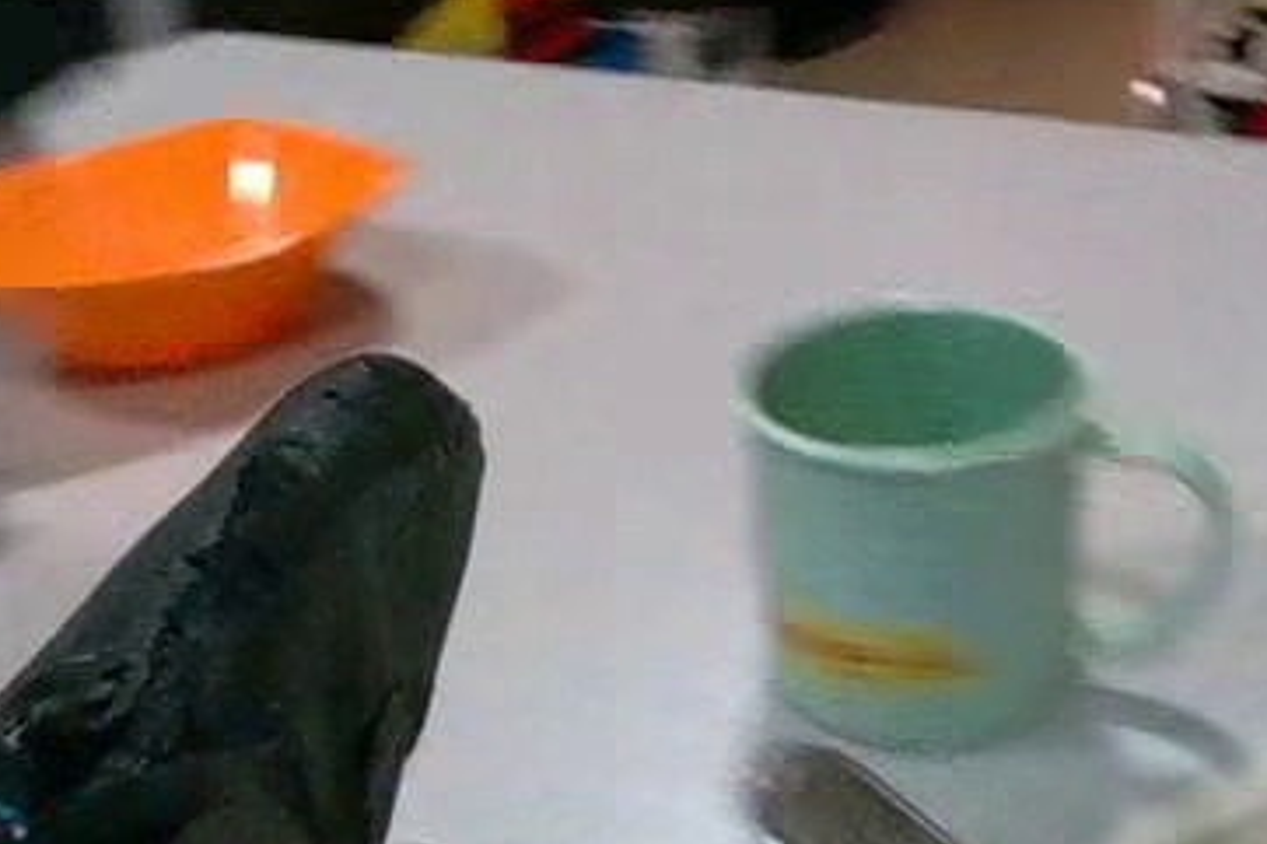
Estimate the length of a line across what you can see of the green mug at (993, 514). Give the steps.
Physical size ≈ 9.1 cm
Opposite edges: (970, 314), (1018, 728)
Apparent size = √((1018 - 970)² + (728 - 314)²) = 417 px
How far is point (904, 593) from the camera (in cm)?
28.7
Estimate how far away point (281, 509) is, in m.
0.072
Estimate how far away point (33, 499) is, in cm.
40.3
